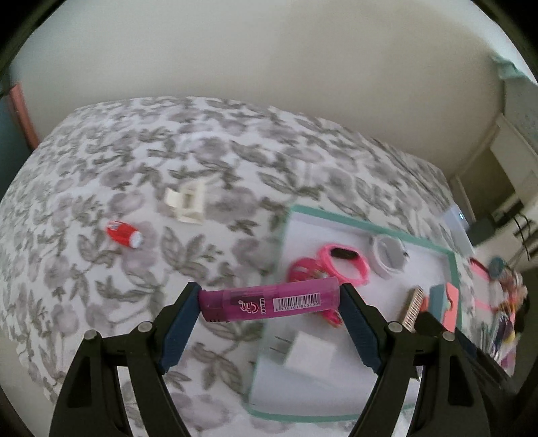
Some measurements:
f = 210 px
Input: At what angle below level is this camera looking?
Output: 57°
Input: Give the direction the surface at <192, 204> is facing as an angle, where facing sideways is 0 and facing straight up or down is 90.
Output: 68°
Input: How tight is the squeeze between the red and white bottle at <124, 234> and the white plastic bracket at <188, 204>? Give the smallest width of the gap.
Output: 5 cm
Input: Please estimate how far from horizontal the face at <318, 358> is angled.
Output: 3°
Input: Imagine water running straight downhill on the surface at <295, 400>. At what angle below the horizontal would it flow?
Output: 0°
